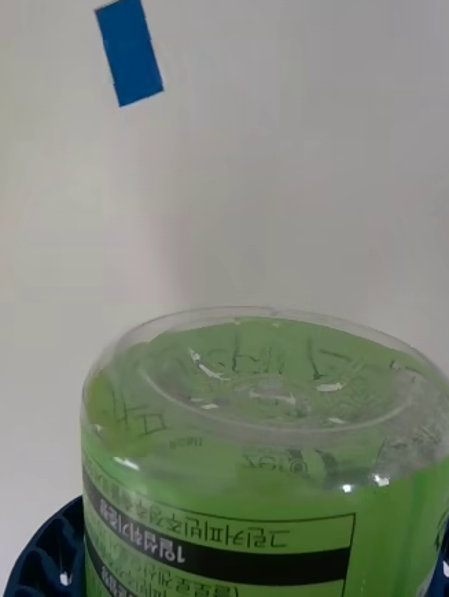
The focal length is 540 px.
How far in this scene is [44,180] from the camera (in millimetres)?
218

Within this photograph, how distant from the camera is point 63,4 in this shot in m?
0.209

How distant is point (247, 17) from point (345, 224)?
8.1cm

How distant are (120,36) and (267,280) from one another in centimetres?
10.6

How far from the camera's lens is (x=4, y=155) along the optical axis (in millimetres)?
222

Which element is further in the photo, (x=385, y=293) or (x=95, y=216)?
(x=95, y=216)

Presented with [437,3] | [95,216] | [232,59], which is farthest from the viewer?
[95,216]

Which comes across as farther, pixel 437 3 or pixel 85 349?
pixel 85 349

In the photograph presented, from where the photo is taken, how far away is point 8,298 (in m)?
0.227

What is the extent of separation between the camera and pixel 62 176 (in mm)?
215

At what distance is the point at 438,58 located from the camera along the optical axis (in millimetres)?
173

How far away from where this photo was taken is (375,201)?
0.598ft

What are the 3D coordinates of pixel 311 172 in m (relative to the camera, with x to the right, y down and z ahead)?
(0.030, -0.044, 0.188)

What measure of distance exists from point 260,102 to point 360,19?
0.042m

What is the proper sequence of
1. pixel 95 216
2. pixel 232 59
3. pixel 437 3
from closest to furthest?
pixel 437 3 < pixel 232 59 < pixel 95 216

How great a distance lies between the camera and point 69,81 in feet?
0.692

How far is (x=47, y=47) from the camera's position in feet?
0.697

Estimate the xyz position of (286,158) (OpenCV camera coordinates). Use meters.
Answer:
(0.022, -0.049, 0.190)

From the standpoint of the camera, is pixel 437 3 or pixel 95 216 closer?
pixel 437 3

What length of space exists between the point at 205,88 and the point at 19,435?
0.160 metres

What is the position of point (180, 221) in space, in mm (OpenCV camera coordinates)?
(-16, -29, 203)

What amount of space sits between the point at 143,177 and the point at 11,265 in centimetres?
6.8
